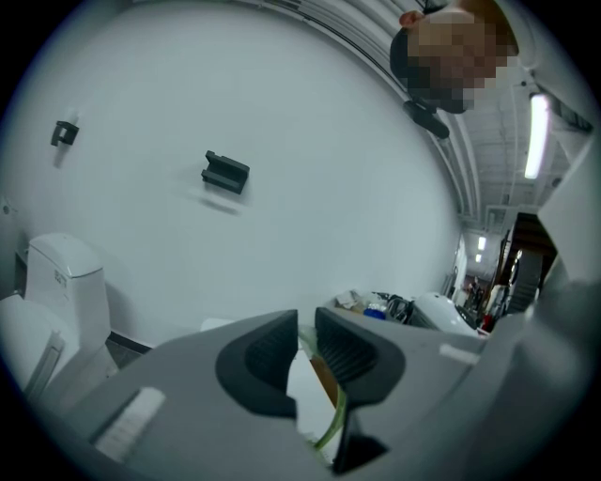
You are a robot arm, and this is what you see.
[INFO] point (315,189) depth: 0.68m
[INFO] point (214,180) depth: 0.48m
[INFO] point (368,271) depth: 0.92m
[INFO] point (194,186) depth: 0.48m
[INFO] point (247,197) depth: 0.58m
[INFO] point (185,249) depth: 0.51m
